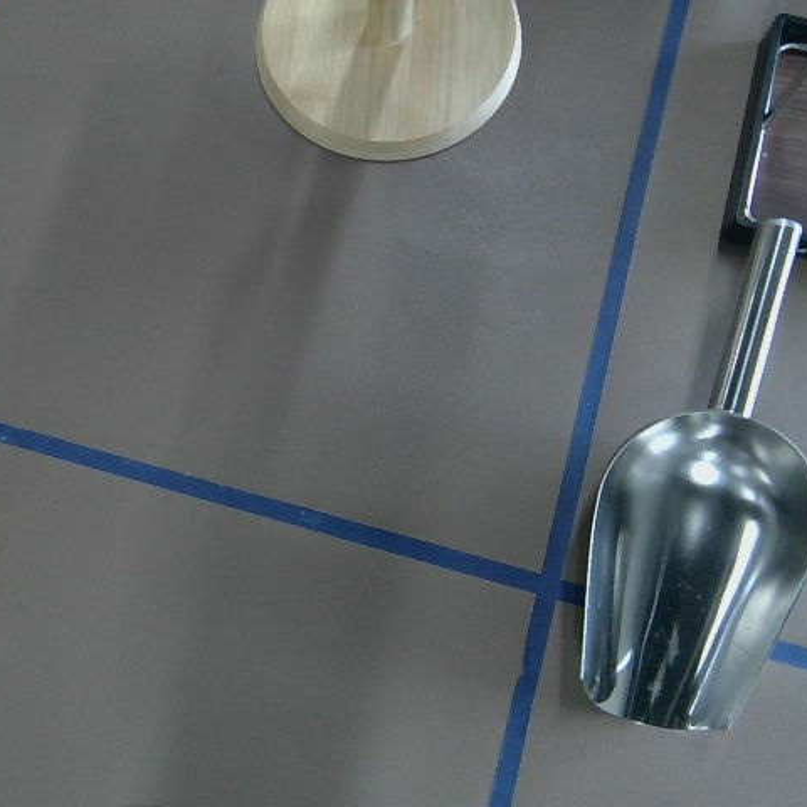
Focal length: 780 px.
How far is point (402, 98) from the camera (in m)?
0.43
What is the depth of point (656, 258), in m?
0.41
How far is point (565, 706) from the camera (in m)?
0.37
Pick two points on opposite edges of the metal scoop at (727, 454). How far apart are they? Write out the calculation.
True size ≈ 25.3 cm
Edge pixels: (639, 721), (794, 255)
Size in the image = √((794 - 639)² + (721 - 255)²) = 491 px
